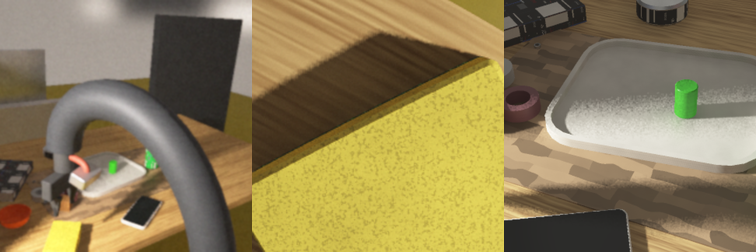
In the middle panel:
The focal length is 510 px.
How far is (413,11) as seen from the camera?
0.20 meters

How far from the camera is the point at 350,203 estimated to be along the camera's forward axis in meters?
0.18

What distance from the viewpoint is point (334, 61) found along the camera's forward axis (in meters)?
0.21

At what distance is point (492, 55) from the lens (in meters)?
0.20

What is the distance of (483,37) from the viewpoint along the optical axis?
20.1 centimetres
